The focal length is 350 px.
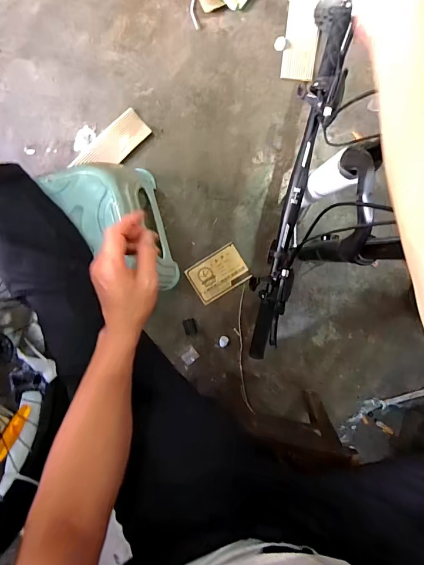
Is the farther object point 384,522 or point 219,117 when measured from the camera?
point 219,117

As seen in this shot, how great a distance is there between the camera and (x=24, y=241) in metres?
0.505

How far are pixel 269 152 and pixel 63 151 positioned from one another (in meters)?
0.472

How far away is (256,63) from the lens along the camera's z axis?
767 mm

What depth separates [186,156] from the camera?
2.551 feet

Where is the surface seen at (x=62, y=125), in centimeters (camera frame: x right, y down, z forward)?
(-34.3, -36.0, 79.5)

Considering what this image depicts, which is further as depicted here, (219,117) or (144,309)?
(219,117)

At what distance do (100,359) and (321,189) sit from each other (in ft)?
1.568

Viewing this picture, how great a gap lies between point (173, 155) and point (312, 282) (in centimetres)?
42.9

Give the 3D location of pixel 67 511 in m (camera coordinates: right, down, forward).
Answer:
(-0.151, 0.240, 0.363)

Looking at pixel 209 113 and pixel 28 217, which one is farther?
pixel 209 113

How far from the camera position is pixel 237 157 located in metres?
0.780

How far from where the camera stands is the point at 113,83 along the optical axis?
785 mm

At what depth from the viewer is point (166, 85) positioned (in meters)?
0.779

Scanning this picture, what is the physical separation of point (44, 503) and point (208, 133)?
0.713m

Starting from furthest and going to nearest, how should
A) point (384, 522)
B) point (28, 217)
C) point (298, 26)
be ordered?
point (298, 26) > point (28, 217) > point (384, 522)

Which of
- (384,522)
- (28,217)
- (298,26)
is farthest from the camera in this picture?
(298,26)

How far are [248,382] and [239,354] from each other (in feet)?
0.228

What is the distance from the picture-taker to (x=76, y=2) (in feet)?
2.542

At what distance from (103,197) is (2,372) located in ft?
1.861

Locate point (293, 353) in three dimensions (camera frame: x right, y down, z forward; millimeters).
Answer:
(193, 169, 823)

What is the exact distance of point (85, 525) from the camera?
1.207ft

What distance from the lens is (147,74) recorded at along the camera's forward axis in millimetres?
782
